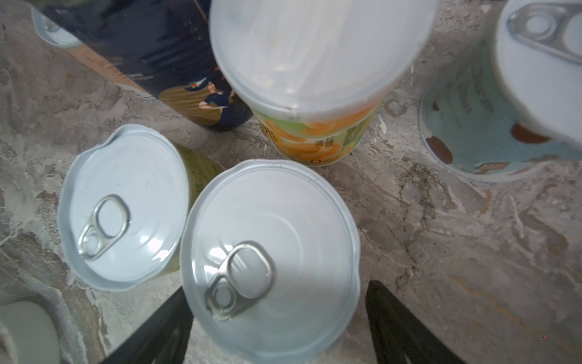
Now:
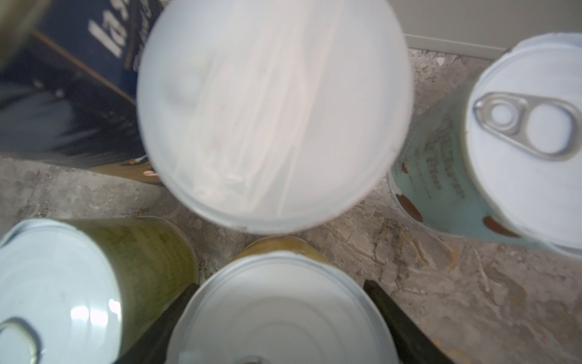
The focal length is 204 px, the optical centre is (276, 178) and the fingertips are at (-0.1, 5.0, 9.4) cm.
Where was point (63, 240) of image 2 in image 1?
[150, 143]
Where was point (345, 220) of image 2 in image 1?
[372, 162]
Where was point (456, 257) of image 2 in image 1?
[488, 203]
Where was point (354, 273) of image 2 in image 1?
[379, 212]
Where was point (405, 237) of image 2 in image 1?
[433, 181]
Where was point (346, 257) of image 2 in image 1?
[372, 196]
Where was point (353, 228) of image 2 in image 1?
[380, 170]
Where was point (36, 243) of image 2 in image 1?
[131, 143]
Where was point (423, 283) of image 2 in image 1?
[449, 225]
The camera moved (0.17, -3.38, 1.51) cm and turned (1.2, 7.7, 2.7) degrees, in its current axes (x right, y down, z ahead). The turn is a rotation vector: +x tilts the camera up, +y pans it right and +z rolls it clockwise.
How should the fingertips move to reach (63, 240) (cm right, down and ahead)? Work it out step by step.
In image 1: (150, 143)
Lens distortion: small, but non-square pixels can throw off triangulation
Depth: about 7.7 cm
Right of the camera: about -8.1 cm
Down from the camera: about 2.2 cm
Offset = (right, down, depth) - fingertips = (-8.1, 2.2, 7.7) - (-0.1, 5.0, 9.4) = (-8.0, -2.8, -1.7) cm
Is that point where the fingertips would close? no
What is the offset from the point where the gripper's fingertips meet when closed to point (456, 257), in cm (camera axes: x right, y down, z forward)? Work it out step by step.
In image 1: (488, 203)
Lens distortion: small
Without the rotation = (488, 203) rotated by (-1.2, -7.7, -2.7) degrees = (439, 196)
Shift in y = 196 - 257 = -61 px
Pixels from centre = 196 - 178 = 18 px
Depth = (focal length * move down - pixels from centre * move ahead) / shift = (204 * (-3.38) - 18 * 1.51) / (-61) = (-689.52 - 27.18) / (-61) = -716.7 / (-61) = 11.7 cm
Right of the camera: about 10.4 cm
Down from the camera: about 4.3 cm
Offset = (right, down, depth) - fingertips = (10.4, 4.3, 11.7) - (-0.1, 5.0, 9.4) = (10.5, -0.7, 2.3) cm
Is that point where the fingertips would close? no
